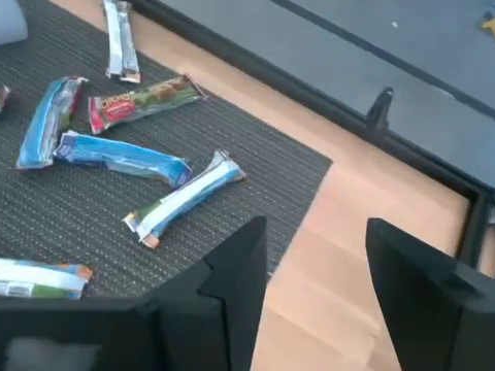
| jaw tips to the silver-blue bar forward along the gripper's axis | 8.7 in |
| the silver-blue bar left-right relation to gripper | left |
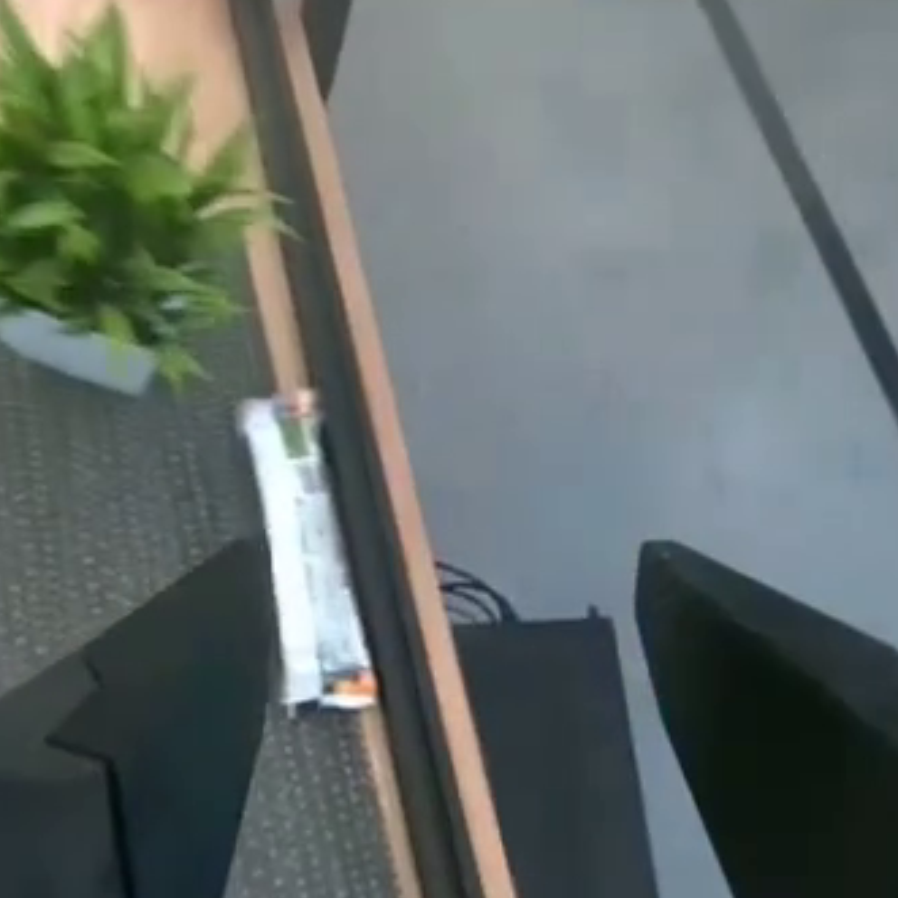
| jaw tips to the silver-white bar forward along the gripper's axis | 9.1 in |
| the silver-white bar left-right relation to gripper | left |
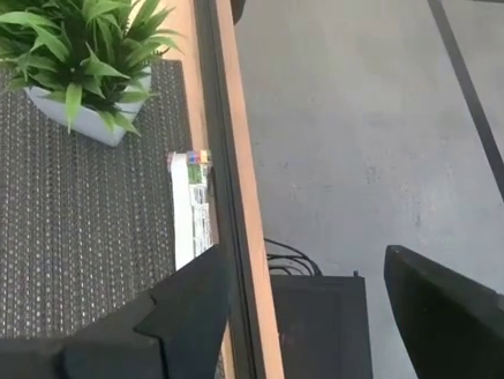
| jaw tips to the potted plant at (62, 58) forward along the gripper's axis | 5.5 in |
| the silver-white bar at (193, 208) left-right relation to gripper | left |
